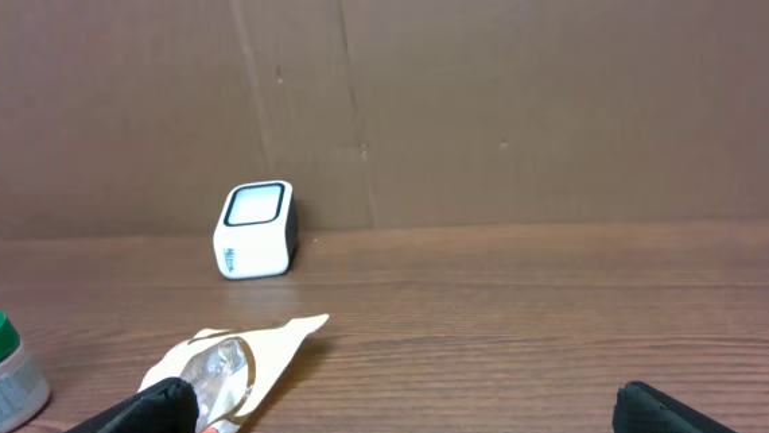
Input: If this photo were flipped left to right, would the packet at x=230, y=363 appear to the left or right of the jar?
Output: left
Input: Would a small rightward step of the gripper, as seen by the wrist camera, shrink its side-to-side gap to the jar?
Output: no
